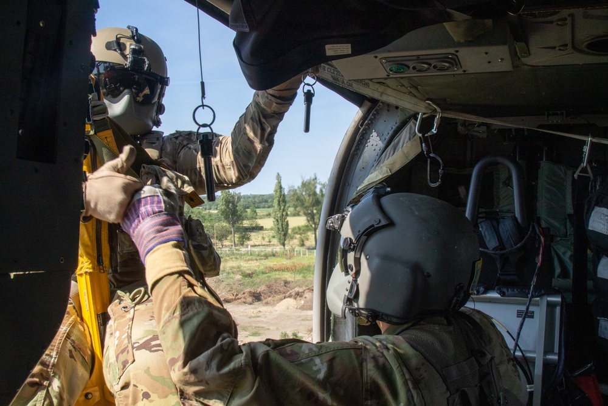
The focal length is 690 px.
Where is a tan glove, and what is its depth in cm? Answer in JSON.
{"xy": [110, 189], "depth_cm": 147.7}
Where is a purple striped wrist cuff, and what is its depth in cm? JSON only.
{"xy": [157, 232], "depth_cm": 146.3}
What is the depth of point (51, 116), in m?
1.311
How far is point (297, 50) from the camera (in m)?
1.908
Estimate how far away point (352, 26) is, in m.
1.804
